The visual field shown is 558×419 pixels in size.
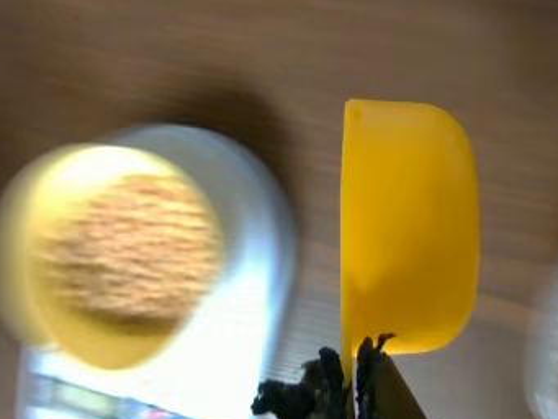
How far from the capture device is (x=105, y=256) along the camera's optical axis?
0.32 meters

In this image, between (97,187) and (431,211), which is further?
(97,187)

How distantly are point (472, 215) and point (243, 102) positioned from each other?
257 millimetres

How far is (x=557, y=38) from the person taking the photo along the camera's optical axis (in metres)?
0.30

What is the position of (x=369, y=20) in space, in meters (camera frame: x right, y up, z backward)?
(0.057, 0.119, -0.329)

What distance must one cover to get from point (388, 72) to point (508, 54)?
0.07 metres

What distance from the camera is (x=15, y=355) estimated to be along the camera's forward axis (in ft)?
1.32

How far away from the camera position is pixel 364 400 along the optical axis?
0.08 metres

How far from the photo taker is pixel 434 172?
11.5 centimetres

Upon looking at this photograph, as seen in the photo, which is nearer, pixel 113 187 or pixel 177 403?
pixel 113 187

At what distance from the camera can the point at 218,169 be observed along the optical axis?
1.023 ft

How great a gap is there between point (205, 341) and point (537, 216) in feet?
0.70

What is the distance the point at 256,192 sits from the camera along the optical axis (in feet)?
1.03

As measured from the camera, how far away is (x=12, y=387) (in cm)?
40.2

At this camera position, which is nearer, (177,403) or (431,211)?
(431,211)

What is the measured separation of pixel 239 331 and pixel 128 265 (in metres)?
0.08

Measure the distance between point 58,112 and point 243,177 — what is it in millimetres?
161

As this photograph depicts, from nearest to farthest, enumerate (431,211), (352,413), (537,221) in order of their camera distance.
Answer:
(352,413)
(431,211)
(537,221)

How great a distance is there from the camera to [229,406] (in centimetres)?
33.5

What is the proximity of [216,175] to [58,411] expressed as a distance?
202 mm

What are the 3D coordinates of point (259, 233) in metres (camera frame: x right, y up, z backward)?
(-0.010, -0.014, -0.309)

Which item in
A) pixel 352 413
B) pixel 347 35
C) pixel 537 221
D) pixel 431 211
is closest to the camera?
pixel 352 413

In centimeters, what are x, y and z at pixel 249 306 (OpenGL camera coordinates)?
(-1.6, -5.7, -31.5)
